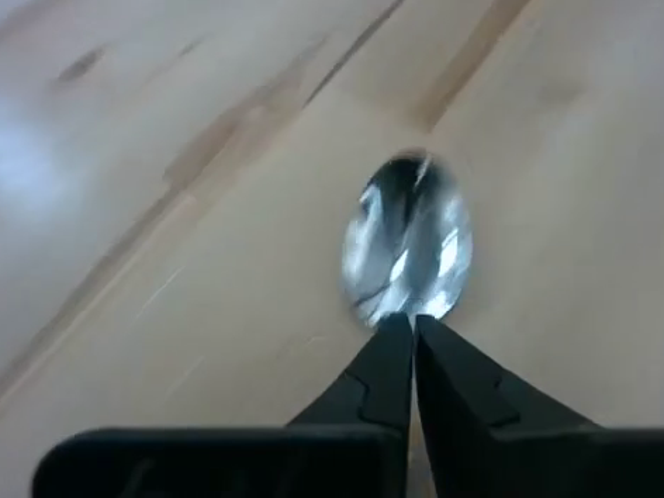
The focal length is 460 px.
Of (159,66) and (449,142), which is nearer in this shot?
(449,142)

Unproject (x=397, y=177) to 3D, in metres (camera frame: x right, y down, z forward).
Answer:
(0.020, -0.022, 0.139)

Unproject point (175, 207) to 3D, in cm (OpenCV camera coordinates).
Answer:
(-5.0, -1.3, 15.1)

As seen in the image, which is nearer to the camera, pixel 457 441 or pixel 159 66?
pixel 457 441

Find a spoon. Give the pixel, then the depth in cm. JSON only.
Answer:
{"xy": [407, 256], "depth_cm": 13.1}

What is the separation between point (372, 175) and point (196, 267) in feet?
0.206

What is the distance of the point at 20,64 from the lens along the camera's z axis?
18.4cm

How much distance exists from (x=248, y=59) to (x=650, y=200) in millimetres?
152

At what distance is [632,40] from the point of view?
0.171 metres

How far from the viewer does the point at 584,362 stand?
119 mm

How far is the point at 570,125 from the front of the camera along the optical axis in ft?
0.508

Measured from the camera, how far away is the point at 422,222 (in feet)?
0.437

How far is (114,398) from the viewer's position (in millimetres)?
126

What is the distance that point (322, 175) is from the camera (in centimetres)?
15.3

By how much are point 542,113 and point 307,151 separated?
3.35 inches

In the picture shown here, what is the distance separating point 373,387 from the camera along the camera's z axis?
0.068 metres

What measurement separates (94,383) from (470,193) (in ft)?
0.404
